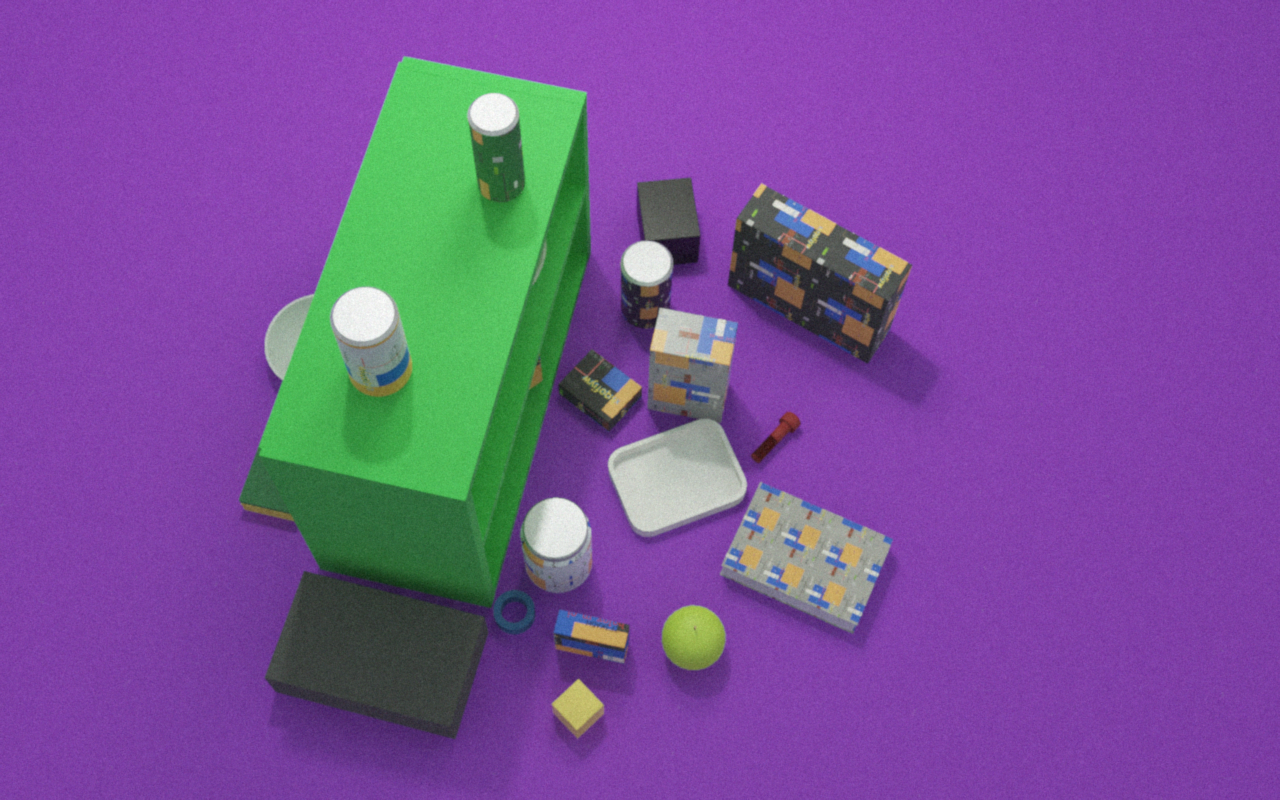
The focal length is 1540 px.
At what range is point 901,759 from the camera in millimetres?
1796

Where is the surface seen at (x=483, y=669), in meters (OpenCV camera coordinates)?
(-0.186, 0.320, 1.834)

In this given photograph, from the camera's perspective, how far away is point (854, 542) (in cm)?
187.2

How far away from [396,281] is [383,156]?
161 millimetres

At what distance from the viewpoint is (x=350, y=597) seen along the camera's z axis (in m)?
1.802

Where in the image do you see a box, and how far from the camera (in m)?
(690,364), 1.842 m

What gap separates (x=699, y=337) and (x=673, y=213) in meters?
0.255

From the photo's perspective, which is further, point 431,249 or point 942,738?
point 942,738

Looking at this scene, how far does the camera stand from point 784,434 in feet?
6.403

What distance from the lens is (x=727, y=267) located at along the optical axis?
6.799 ft

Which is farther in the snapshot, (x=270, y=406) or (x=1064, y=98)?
(x=1064, y=98)

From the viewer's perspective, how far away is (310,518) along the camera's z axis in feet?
5.613

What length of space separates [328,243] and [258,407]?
0.832ft

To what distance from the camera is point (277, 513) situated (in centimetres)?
189.5

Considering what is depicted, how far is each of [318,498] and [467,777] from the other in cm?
38.6

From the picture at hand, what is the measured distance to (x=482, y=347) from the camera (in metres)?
1.618

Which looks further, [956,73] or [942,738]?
[956,73]

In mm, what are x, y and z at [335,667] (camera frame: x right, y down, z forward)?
(-349, 306, 1767)
